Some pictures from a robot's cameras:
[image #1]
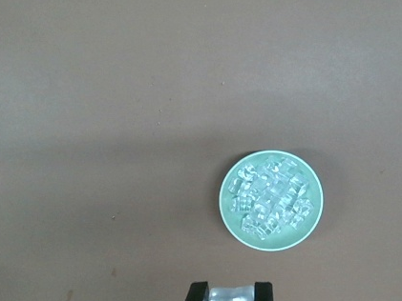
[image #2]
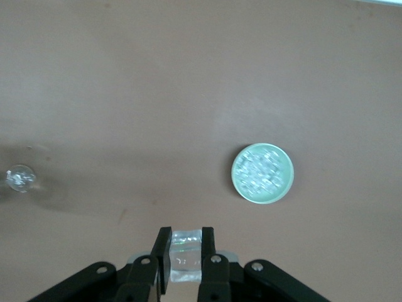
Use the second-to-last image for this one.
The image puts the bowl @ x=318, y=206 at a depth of 0.486 meters.
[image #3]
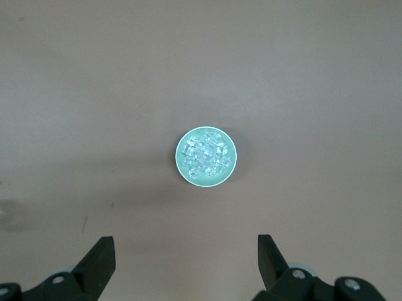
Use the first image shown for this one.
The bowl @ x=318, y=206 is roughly 0.137 meters across.
